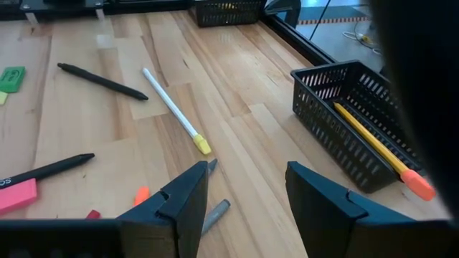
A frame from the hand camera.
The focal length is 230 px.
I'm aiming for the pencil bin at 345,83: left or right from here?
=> Right.
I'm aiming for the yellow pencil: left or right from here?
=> Right.
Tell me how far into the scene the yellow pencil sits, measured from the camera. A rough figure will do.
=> 6 inches.
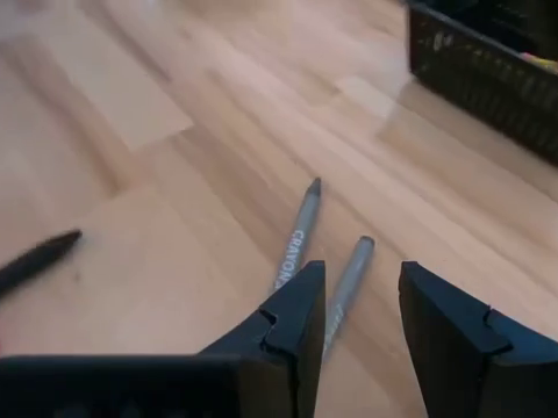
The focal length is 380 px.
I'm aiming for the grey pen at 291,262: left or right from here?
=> Left.
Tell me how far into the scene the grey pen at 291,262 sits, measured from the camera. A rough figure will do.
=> 7 inches.
